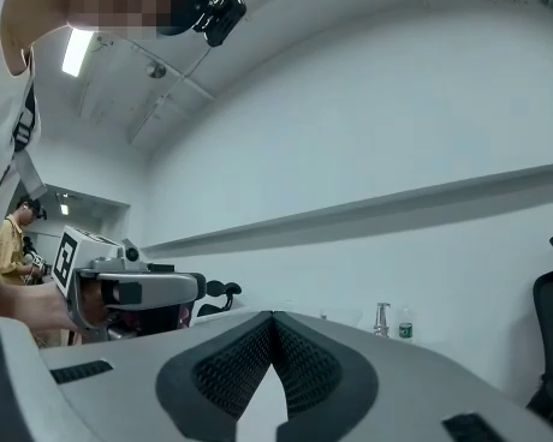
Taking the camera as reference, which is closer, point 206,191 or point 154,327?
point 154,327

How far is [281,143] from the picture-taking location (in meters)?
1.138

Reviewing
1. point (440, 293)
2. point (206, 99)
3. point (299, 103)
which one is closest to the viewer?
point (440, 293)

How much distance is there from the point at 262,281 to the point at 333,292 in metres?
0.493

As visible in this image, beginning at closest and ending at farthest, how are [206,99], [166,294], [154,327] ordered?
1. [166,294]
2. [154,327]
3. [206,99]

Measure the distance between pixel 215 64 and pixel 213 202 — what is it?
1.405 metres

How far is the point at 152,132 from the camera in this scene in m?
2.310

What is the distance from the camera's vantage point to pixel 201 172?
1629 millimetres

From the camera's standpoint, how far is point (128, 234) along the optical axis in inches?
89.94

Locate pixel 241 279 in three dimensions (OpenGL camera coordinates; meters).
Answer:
(-0.268, -0.440, -1.320)

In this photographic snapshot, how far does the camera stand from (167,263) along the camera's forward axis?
2017mm

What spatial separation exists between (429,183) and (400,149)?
0.208 metres

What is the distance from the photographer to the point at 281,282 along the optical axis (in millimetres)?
1125

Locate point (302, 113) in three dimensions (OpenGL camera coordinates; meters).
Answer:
(0.168, 0.702, -1.091)

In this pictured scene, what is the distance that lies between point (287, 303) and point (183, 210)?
1341 mm

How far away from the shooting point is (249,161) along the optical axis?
4.196 feet

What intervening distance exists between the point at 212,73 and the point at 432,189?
2116 millimetres

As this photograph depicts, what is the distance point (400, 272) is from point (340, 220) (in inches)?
16.31

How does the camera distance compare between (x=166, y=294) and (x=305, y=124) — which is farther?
(x=305, y=124)

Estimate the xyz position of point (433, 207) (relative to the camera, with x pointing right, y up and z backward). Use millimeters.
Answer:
(759, 73, -724)

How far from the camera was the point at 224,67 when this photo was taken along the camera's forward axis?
4.904ft

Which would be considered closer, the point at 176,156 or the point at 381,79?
the point at 381,79

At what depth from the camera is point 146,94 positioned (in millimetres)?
1790
